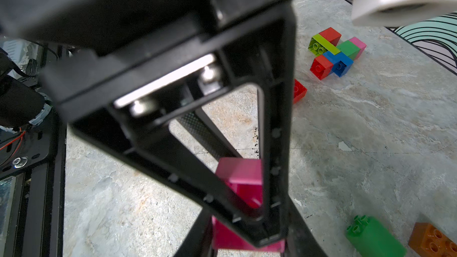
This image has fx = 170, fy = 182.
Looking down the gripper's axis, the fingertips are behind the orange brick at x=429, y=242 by 0.049 meters.
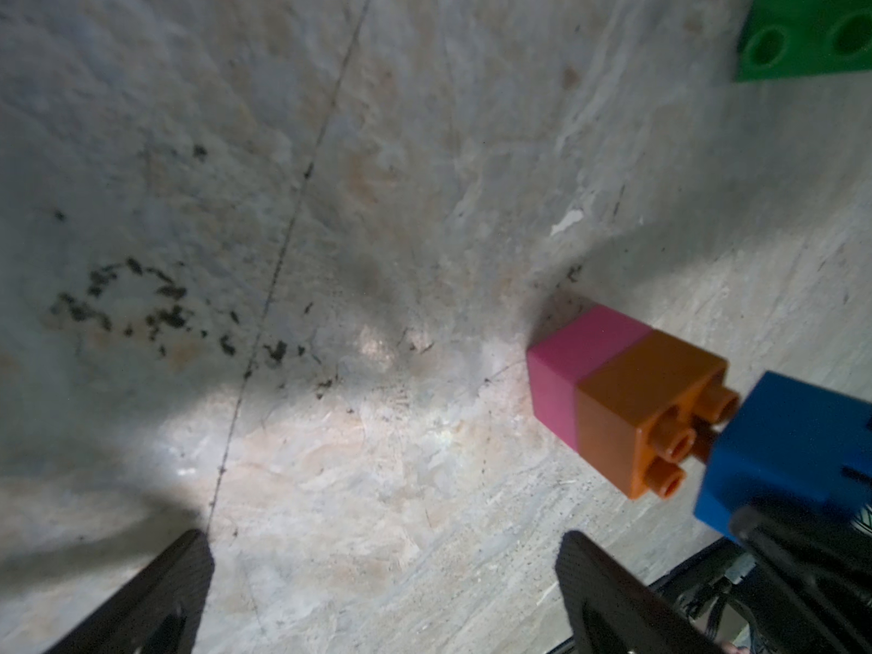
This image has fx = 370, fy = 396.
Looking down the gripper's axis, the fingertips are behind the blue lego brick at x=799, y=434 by 0.007 meters.
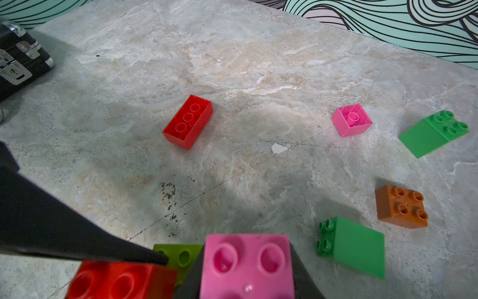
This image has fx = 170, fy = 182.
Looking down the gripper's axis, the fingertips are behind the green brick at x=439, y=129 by 0.116 meters.
